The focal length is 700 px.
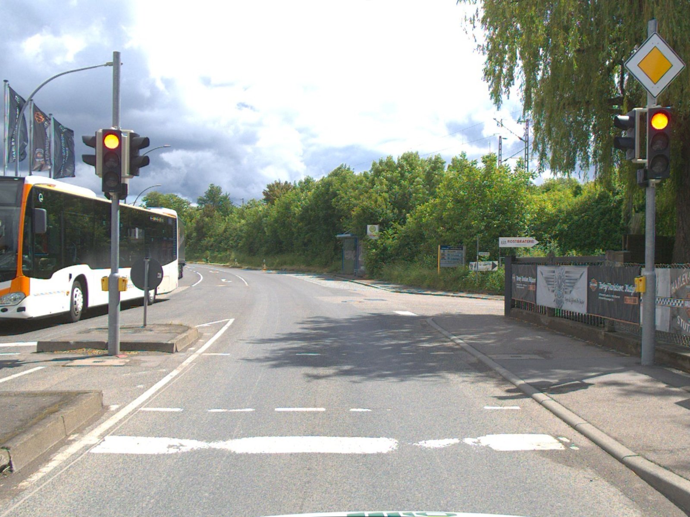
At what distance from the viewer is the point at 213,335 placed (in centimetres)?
1319

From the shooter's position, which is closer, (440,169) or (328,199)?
(440,169)

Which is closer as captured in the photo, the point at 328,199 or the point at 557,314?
the point at 557,314

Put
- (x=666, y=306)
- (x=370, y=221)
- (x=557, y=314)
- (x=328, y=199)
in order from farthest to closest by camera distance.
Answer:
1. (x=328, y=199)
2. (x=370, y=221)
3. (x=557, y=314)
4. (x=666, y=306)

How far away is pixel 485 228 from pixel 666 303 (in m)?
27.7

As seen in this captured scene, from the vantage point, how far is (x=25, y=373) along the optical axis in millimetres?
8937

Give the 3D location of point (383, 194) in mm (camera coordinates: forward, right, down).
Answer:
(47149, 2627, -4130)

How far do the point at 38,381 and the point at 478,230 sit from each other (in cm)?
2818

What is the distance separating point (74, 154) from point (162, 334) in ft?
89.6

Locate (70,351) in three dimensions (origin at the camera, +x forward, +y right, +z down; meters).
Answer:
(10.48, -4.07, 1.32)

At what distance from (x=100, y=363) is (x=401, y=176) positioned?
40.9m

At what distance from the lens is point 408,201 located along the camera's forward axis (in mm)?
47192

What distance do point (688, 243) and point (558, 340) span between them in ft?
34.2

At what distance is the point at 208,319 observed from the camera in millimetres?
16563

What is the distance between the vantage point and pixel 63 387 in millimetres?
8032

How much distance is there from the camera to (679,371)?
8.32 meters

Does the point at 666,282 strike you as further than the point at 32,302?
No

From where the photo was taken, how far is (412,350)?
11.1m

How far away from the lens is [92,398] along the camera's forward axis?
6682 mm

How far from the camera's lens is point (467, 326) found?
47.6 feet

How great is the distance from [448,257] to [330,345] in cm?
2483

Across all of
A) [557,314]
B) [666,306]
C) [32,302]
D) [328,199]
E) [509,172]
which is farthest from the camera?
[328,199]

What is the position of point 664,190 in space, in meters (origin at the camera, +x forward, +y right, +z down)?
(18.99, 8.83, -1.80)
